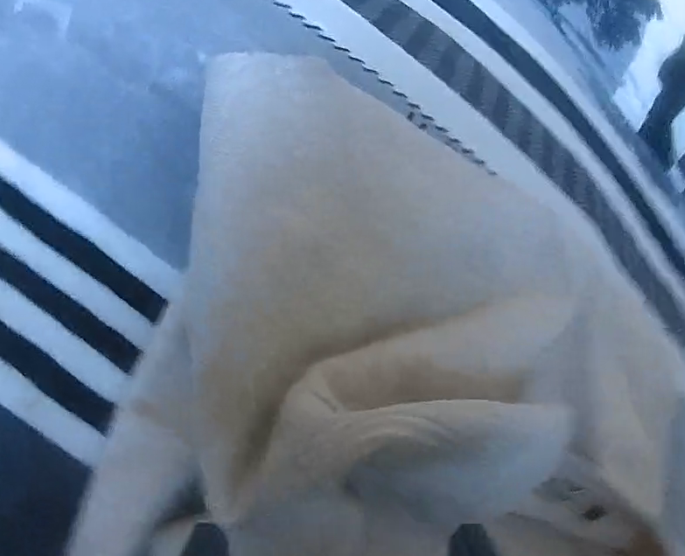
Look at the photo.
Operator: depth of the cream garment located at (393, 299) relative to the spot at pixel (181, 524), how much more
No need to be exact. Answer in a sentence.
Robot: The depth of the cream garment located at (393, 299) minus the depth of the spot at pixel (181, 524) comes out to 6 cm.
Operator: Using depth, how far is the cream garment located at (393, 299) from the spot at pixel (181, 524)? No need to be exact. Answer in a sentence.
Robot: In the real scene, the cream garment located at (393, 299) and the spot at pixel (181, 524) are separated by 12 cm, point to point.
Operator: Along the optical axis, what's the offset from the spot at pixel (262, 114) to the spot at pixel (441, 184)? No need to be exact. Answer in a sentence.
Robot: Along the optical axis, the spot at pixel (441, 184) lies beyond the spot at pixel (262, 114) by 5 cm.
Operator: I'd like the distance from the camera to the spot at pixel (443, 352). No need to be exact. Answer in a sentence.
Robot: The distance between the camera and the spot at pixel (443, 352) comes out to 22 cm.
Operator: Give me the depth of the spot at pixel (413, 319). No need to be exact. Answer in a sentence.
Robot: The spot at pixel (413, 319) appears at a camera distance of 23 cm.
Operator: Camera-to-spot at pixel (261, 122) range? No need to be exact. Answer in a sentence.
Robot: The range from the camera to the spot at pixel (261, 122) is 22 cm.
